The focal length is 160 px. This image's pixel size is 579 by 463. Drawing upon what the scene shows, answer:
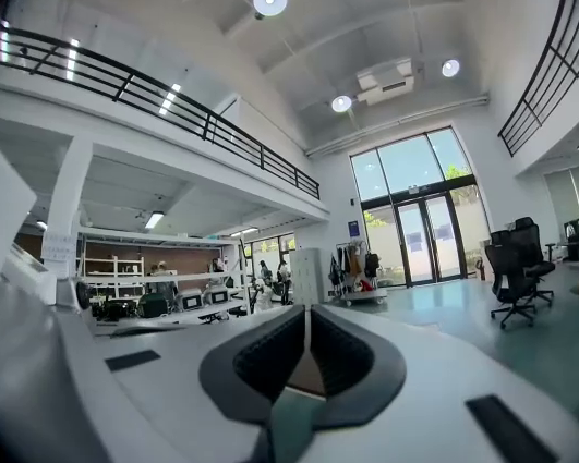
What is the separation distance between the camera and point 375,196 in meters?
4.58

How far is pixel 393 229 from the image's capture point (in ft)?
14.07

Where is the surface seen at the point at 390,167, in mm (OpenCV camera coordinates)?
(3171, -2019, 4350)

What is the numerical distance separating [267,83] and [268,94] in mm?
365

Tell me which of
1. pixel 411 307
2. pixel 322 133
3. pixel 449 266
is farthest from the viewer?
pixel 322 133

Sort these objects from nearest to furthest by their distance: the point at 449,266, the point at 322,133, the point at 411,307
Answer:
the point at 411,307, the point at 449,266, the point at 322,133

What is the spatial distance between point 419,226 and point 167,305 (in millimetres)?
5648

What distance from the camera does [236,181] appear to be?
240.4 centimetres

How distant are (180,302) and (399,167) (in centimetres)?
602.0

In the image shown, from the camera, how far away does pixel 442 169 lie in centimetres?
344.0

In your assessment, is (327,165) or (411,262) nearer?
(411,262)

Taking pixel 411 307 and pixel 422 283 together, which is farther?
pixel 422 283

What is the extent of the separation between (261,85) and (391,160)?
14.801ft

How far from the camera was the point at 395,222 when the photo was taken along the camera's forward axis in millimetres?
4260

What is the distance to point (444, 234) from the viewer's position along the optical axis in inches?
135.79

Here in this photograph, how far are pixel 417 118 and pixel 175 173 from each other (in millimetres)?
6056

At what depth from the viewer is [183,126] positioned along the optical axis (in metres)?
2.00

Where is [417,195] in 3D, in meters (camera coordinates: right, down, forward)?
(3.715, -1.027, 3.897)

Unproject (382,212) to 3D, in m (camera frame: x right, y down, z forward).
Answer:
(2.806, -0.546, 4.481)

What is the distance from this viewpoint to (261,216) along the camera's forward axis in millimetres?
4138

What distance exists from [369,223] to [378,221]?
1.015ft

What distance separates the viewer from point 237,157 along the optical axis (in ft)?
7.94

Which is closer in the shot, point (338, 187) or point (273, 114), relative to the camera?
point (273, 114)
